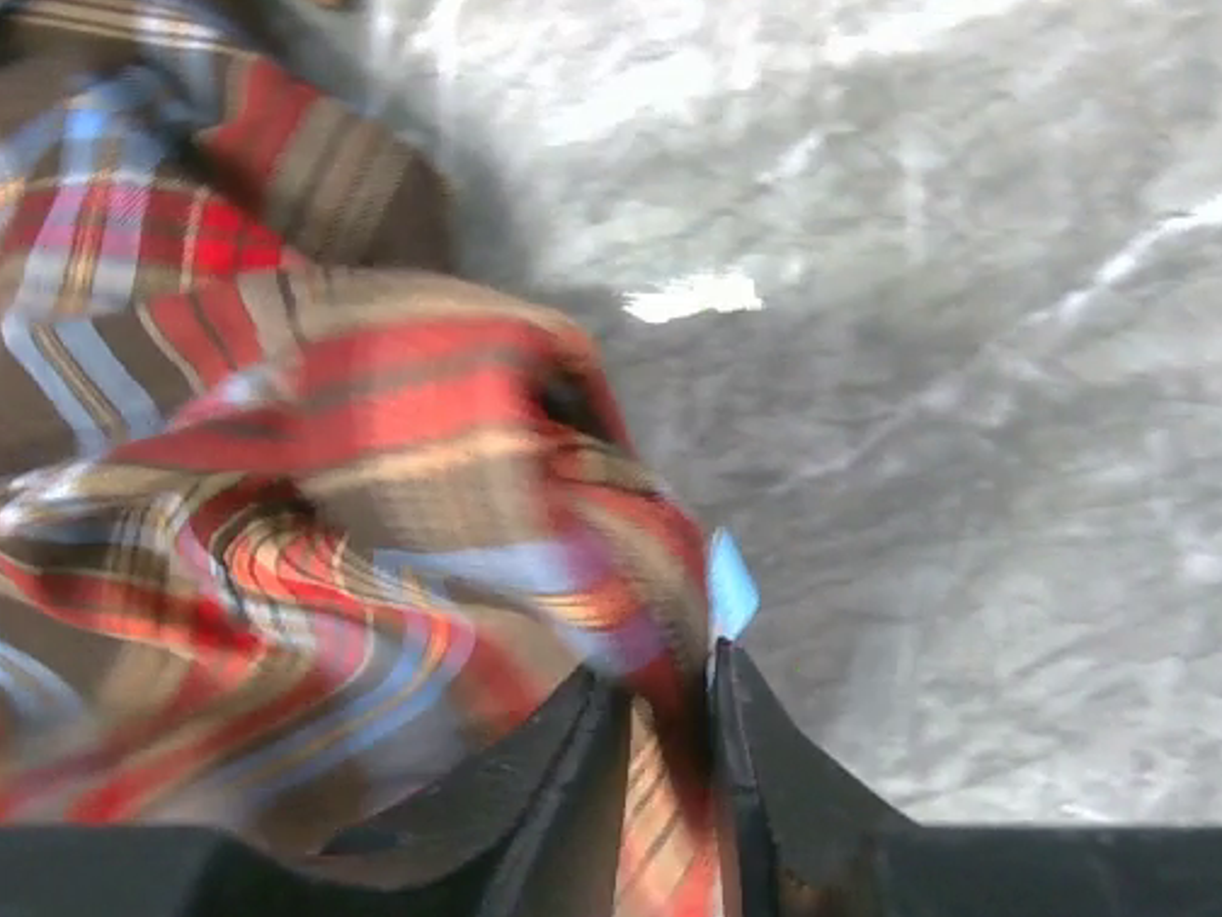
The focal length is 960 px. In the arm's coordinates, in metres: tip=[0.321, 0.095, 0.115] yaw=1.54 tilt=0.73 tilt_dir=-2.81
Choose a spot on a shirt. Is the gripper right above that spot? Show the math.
Shirt: pixel (272, 505)
Where the gripper would land: (669, 669)
Gap right in the image ≈ -0.103 m
Gap up in the image ≈ 0.016 m
Image right, in the arm's axes = (cos(yaw), sin(yaw)) = (cos(1.54), sin(1.54)) = (0.031, 1.000)
Image up, in the arm's axes = (-sin(yaw), cos(yaw)) = (-1.000, 0.031)
Move = gap right * image right + gap up * image up = -0.103 * (0.031, 1.000) + 0.016 * (-1.000, 0.031) = (-0.019, -0.103) m
Goal = tip + move = (0.321, 0.095) + (-0.019, -0.103) = (0.302, -0.008) m
Distance to move = sqrt((-0.019)^2 + (-0.103)^2) = 0.105 m
Lined up (within 0.02 m)? 0.105 >= 0.02, so no
